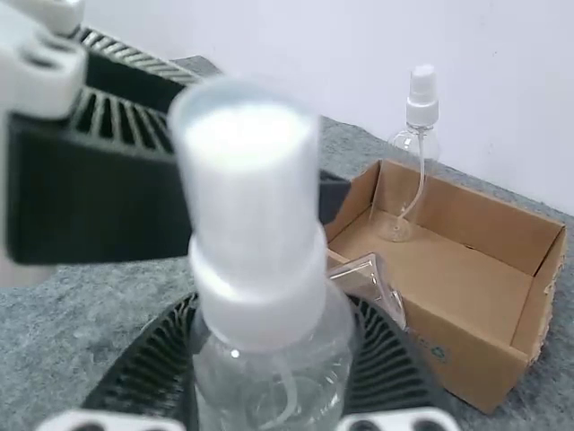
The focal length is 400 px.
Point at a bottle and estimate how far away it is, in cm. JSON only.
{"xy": [415, 148], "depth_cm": 37.4}
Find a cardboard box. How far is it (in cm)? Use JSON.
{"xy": [475, 271], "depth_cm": 38.8}
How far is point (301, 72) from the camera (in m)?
0.67
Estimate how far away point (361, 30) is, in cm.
56.6
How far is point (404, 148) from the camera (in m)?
0.38
